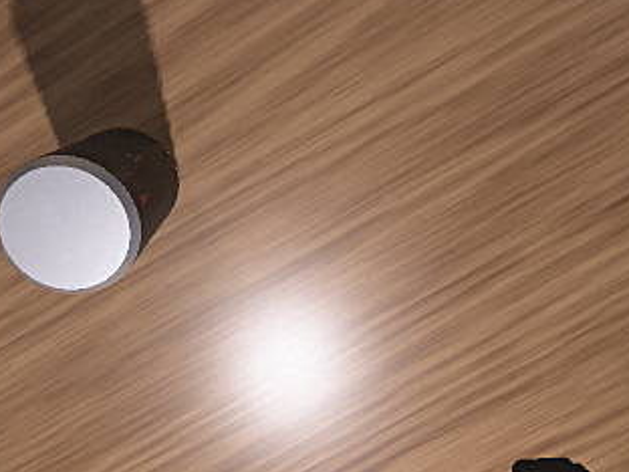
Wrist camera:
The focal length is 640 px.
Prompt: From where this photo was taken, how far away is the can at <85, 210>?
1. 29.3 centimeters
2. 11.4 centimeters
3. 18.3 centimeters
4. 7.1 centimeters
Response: 1

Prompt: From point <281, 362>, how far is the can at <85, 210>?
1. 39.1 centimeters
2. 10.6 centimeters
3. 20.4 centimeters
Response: 3

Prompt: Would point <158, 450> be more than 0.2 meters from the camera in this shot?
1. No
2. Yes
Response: 2

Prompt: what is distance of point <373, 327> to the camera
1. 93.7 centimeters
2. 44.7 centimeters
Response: 2

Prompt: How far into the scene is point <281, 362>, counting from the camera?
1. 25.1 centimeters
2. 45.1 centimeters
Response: 2

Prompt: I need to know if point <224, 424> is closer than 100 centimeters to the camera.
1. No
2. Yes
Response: 2

